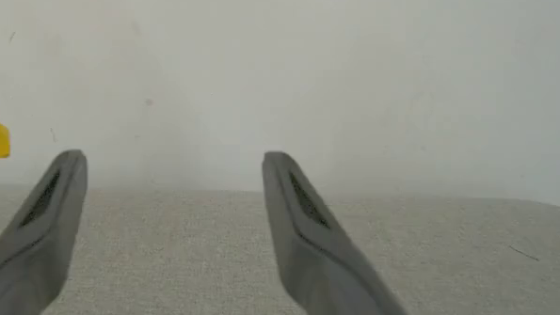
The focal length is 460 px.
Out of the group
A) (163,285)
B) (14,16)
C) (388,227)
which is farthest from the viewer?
(14,16)

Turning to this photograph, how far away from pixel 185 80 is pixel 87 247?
0.782 ft

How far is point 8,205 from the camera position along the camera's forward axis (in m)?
0.389

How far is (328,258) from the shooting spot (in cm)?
8.4

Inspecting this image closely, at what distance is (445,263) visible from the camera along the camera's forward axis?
37.3cm

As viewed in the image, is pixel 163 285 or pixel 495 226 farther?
pixel 495 226

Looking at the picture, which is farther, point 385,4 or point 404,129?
point 404,129

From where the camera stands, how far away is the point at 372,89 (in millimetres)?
531

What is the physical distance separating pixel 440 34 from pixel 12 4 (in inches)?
17.89

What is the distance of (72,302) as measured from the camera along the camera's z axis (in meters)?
0.286

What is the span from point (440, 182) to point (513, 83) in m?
0.131

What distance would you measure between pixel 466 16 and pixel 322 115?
0.555 feet

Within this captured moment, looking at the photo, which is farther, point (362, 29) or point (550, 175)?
point (550, 175)

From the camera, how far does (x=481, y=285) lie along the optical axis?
1.162 feet

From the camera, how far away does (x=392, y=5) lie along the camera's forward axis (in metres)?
0.490

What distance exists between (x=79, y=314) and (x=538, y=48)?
49.9 centimetres

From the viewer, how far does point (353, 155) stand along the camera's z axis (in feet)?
1.864

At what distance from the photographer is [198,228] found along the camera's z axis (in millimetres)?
379

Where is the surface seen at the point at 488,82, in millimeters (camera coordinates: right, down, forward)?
(212, -80, 534)

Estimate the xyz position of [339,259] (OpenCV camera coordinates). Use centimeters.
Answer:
(1.0, 1.7, 8.3)

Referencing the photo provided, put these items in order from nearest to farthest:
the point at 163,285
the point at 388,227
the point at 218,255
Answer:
the point at 163,285
the point at 218,255
the point at 388,227

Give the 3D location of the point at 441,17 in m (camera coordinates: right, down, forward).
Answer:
(0.158, -0.141, 0.499)

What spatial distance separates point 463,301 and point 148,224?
0.234m
